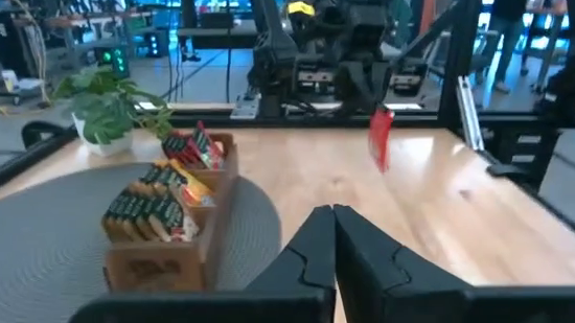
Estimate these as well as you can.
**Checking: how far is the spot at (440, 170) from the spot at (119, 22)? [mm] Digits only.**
4944

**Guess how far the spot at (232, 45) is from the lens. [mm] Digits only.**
1136

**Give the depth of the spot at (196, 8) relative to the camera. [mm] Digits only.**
1117

